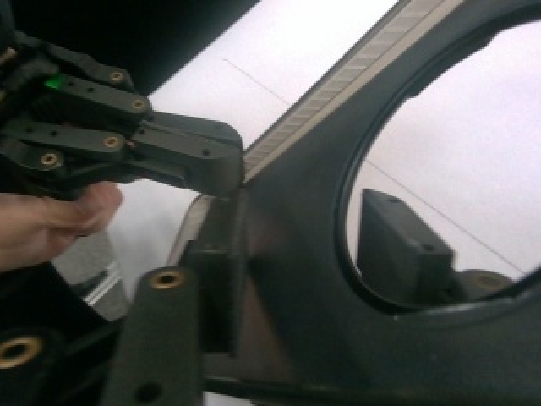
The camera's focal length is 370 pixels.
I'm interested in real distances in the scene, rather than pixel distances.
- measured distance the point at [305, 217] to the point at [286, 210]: 1.0 centimetres
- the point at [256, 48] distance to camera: 39.3 centimetres
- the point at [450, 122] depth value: 23.3 centimetres
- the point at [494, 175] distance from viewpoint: 20.2 centimetres
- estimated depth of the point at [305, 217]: 12.3 centimetres
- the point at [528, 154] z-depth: 19.9 centimetres
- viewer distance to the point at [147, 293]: 6.4 centimetres
